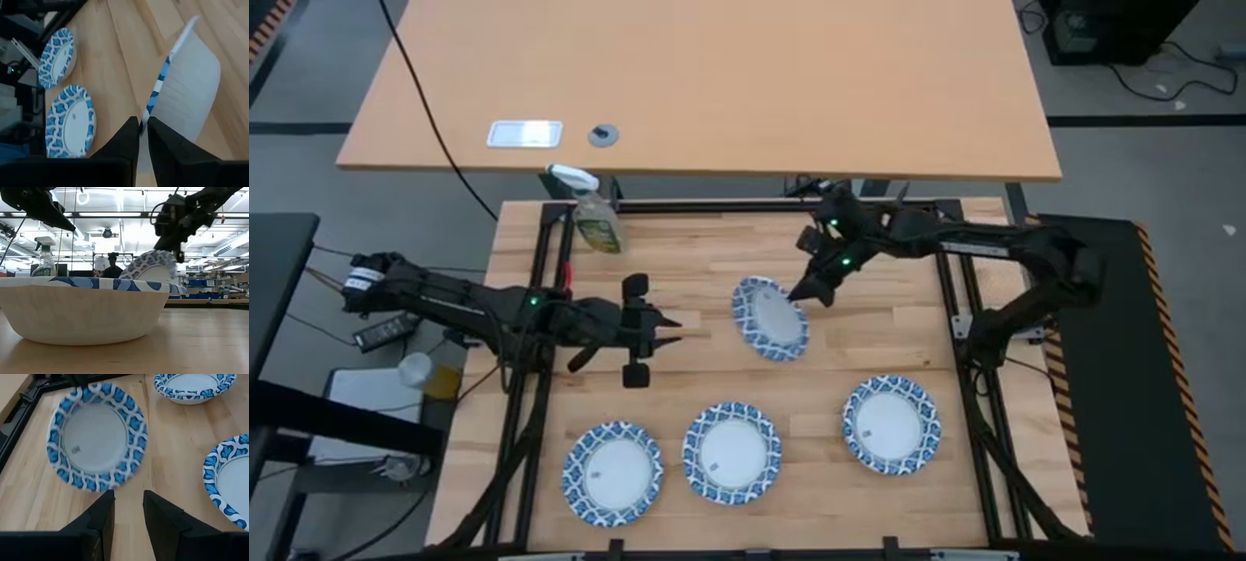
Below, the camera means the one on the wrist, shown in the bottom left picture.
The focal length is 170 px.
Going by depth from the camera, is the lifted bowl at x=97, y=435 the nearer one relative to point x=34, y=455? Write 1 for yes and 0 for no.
1
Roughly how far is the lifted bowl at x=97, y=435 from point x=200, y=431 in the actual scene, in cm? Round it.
24 cm
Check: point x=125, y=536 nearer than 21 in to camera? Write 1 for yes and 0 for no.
1
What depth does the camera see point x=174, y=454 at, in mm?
356 mm
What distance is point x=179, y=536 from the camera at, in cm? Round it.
6 cm
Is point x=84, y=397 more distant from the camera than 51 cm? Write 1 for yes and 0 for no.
0
